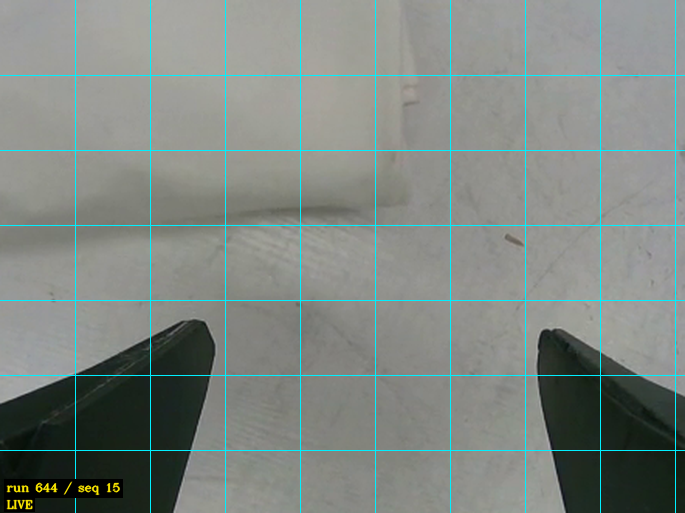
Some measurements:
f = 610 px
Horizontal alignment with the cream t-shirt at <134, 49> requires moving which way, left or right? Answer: left
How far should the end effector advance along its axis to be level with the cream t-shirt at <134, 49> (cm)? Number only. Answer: 11
